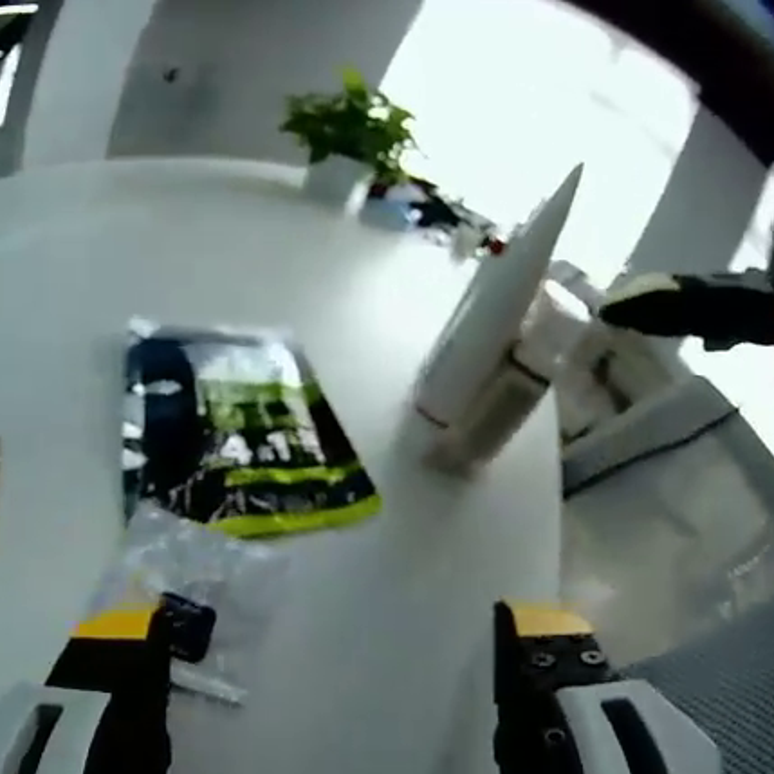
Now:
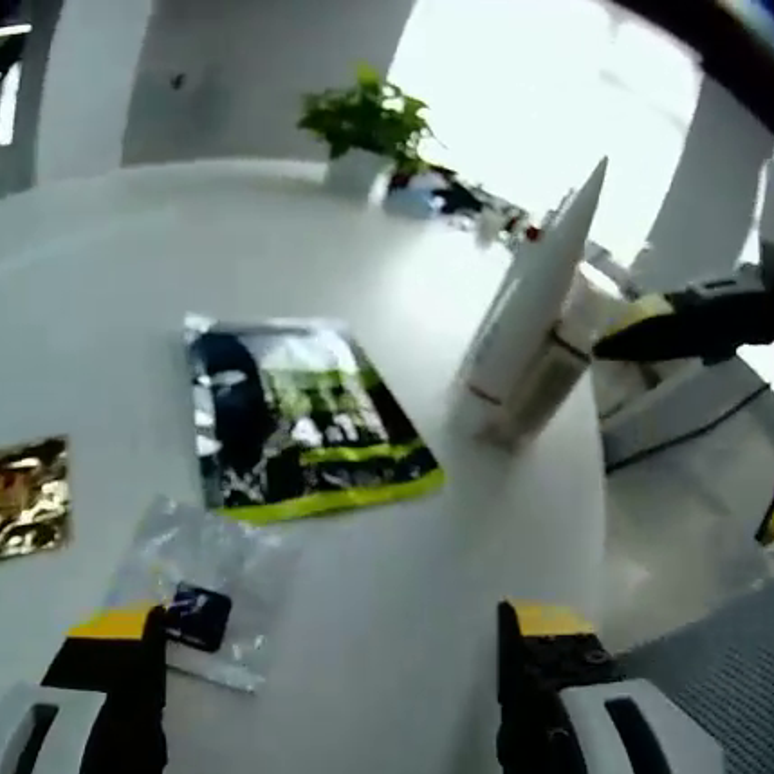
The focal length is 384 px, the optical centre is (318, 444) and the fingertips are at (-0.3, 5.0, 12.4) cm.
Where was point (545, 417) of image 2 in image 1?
[499, 442]
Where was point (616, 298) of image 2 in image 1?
[583, 320]
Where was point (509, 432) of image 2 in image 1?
[460, 455]
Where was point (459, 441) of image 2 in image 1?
[405, 463]
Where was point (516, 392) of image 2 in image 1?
[468, 414]
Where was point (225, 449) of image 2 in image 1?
[151, 464]
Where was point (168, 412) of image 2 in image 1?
[98, 421]
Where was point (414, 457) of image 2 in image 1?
[350, 481]
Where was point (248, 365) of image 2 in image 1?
[184, 375]
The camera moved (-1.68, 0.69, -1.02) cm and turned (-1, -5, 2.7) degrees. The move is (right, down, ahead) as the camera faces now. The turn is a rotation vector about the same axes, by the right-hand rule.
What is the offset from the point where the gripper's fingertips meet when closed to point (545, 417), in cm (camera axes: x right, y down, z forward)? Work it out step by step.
Same point in image 1: (499, 442)
Lens distortion: too large to triangulate
Estimated depth: about 19.8 cm
Right of the camera: about 13.4 cm
Down from the camera: about -1.6 cm
From the fingertips = (right, down, depth) - fingertips = (13.4, -1.6, 19.8) - (-0.3, 5.0, 12.4) = (13.7, -6.6, 7.4) cm
Between the fingers? no
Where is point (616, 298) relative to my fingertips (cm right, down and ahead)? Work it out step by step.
Same point in image 1: (583, 320)
Lens distortion: too large to triangulate
Estimated depth: about 14.3 cm
Right of the camera: about 15.4 cm
Down from the camera: about -7.5 cm
From the fingertips = (right, down, depth) - fingertips = (15.4, -7.5, 14.3) - (-0.3, 5.0, 12.4) = (15.7, -12.5, 1.9) cm
Between the fingers? no
